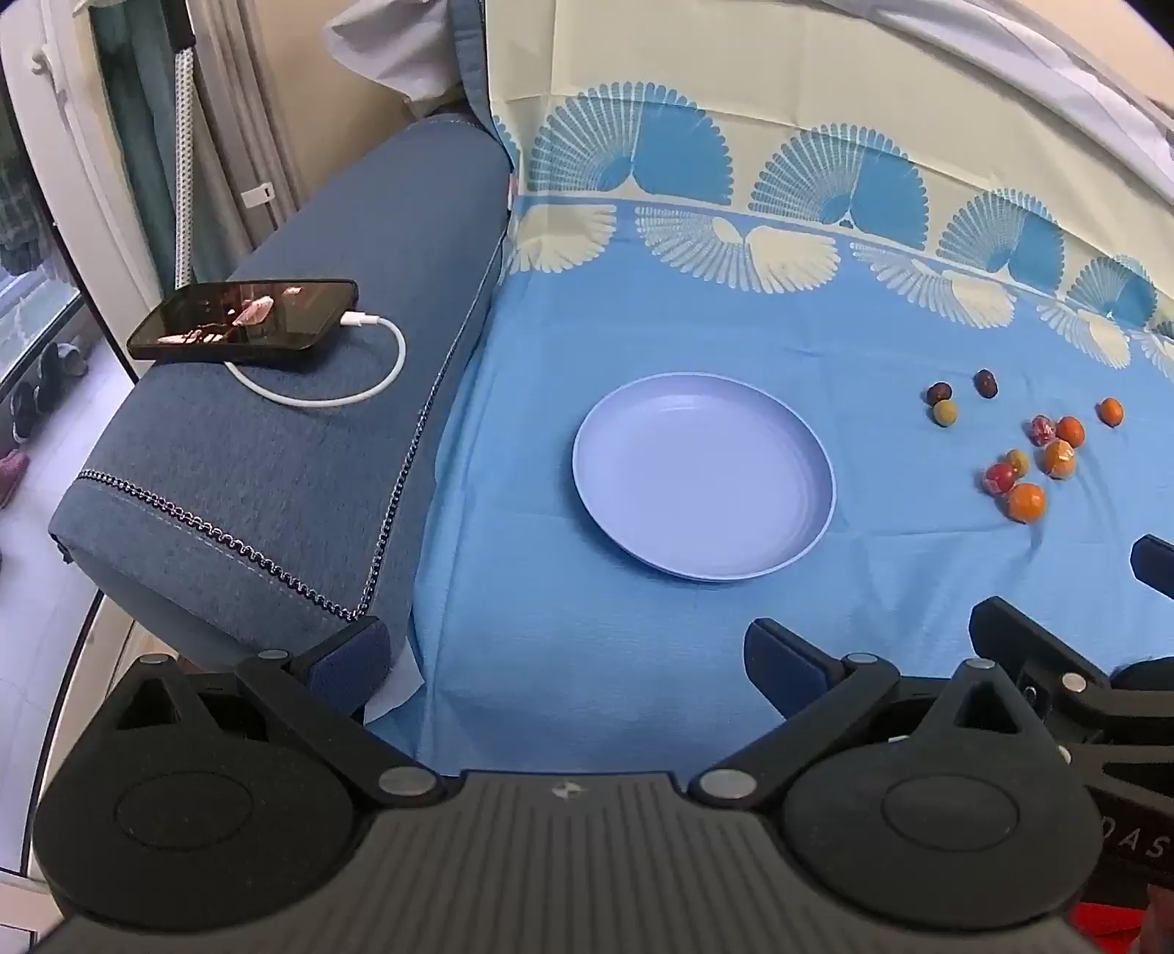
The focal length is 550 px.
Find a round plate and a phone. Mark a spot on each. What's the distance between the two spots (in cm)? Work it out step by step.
Round plate: pixel (703, 475), depth ≈ 40.9 cm
Phone: pixel (242, 323), depth ≈ 28.0 cm
Offset across the image ≈ 31.6 cm
Depth offset = 40.9 - 28.0 = 12.9 cm
Distance = √(offset across the image² + depth offset²) = √(31.6² + 12.9²) = 34.1 cm
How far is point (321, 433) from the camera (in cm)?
28.2
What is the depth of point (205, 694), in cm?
7.8
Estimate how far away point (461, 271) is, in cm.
48.0
